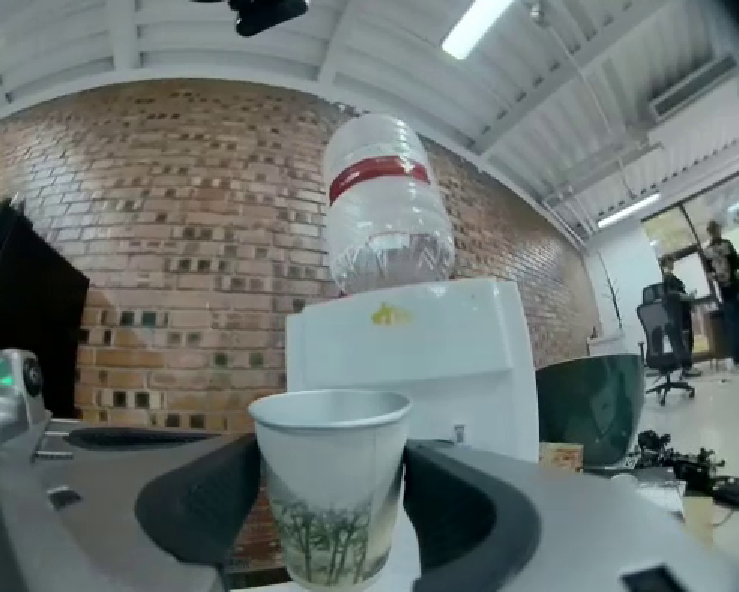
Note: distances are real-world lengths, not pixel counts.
Pixel (491, 241) lies at a distance from pixel (262, 265) of about 57.8 inches.
The actual distance between pixel (221, 373) and pixel (457, 164) is close to 81.0 inches.
A straight line from pixel (129, 298) to pixel (268, 272) would be 17.4 inches long.
The depth of pixel (262, 265) exceeds that of pixel (271, 448) by 24.5 inches.
Measured from the camera, pixel (491, 241) is 59.3 inches away.
Looking at pixel (221, 373) and pixel (457, 164), what sits nearer the lens is pixel (221, 373).
